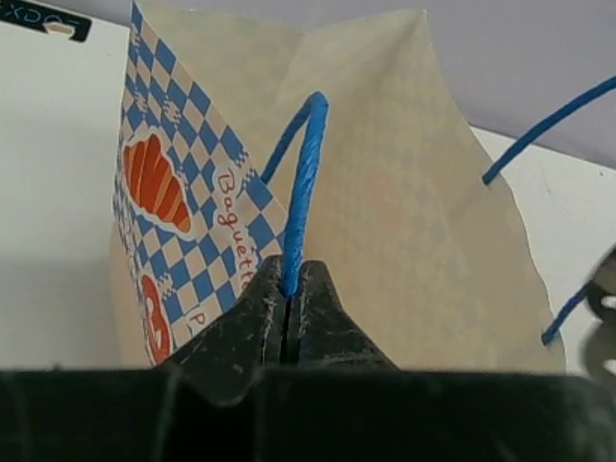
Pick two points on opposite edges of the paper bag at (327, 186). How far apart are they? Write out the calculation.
Actual size ≈ 20.3 cm
Endpoints: (115, 183), (510, 189)
Size in pixels = √((510 − 115)² + (189 − 183)²) = 395 px
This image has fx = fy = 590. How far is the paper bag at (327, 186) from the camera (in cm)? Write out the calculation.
Distance from the camera = focal length × actual size ÷ size in pixels = 590 × 20.3 ÷ 395 = 30.3 cm
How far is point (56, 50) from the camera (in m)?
0.561
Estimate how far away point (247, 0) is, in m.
0.578
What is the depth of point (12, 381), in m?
0.035
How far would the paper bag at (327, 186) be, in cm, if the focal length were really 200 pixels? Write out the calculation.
Distance from the camera = focal length × actual size ÷ size in pixels = 200 × 20.3 ÷ 395 = 10.3 cm
